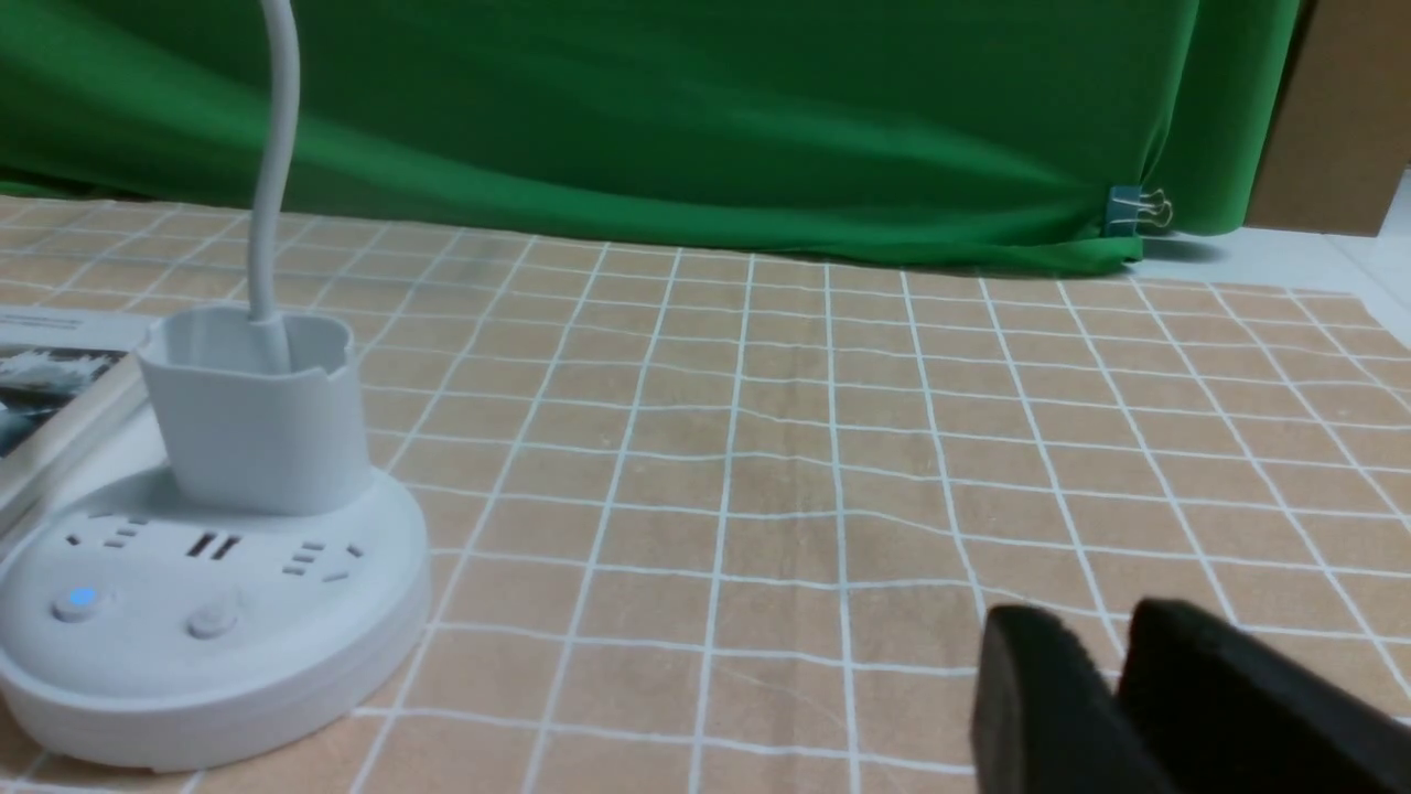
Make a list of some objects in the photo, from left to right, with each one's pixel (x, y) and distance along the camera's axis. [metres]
book: [69, 378]; 0.411 m
white desk lamp base: [233, 599]; 0.317 m
green cloth: [991, 133]; 0.636 m
black binder clip: [1128, 210]; 0.648 m
brown cardboard box: [1337, 151]; 0.736 m

